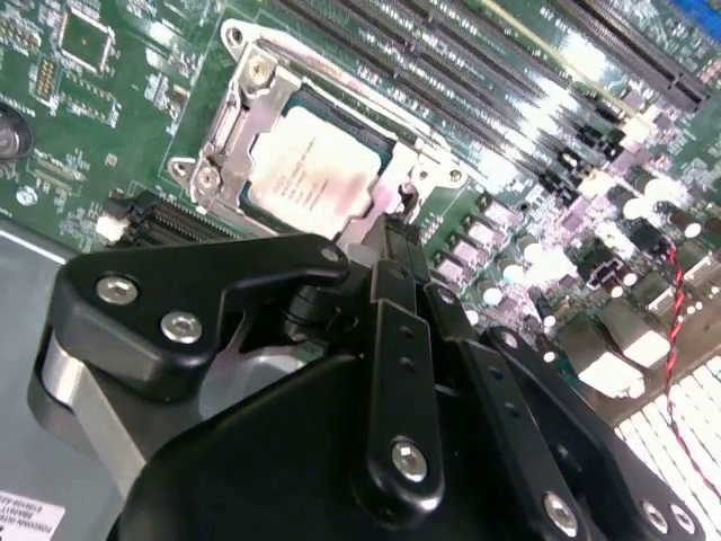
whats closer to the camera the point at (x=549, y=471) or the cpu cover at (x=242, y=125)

point at (x=549, y=471)

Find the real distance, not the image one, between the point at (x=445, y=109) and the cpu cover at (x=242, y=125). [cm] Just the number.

7.4

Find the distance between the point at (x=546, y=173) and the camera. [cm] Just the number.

16.9

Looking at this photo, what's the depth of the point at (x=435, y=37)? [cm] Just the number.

14.8

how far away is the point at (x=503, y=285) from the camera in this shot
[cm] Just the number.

19.9

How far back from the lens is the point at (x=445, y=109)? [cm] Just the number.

16.1

